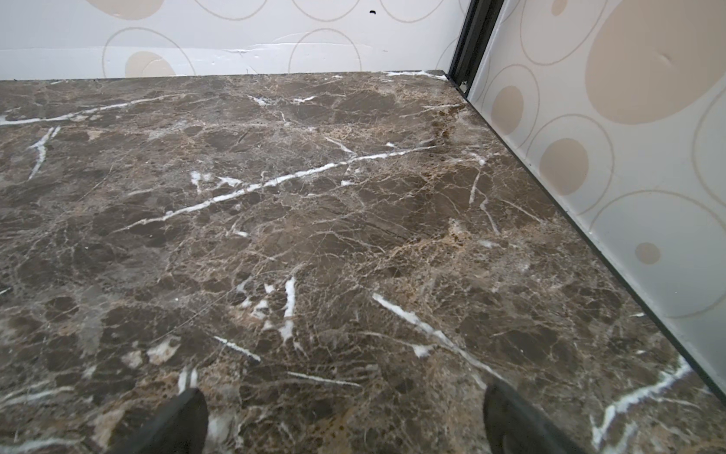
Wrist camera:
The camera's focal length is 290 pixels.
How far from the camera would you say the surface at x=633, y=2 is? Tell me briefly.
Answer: The camera is separated from the surface at x=633, y=2 by 10.4 inches.
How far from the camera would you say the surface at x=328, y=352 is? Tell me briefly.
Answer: The camera is separated from the surface at x=328, y=352 by 6.4 inches.
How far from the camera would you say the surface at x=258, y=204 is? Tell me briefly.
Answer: The camera is separated from the surface at x=258, y=204 by 8.9 inches.
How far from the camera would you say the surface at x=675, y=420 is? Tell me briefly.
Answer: The camera is separated from the surface at x=675, y=420 by 6.5 inches.
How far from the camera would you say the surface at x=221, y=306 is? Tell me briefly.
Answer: The camera is separated from the surface at x=221, y=306 by 6.8 inches.
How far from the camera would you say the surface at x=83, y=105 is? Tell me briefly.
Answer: The camera is separated from the surface at x=83, y=105 by 11.0 inches.
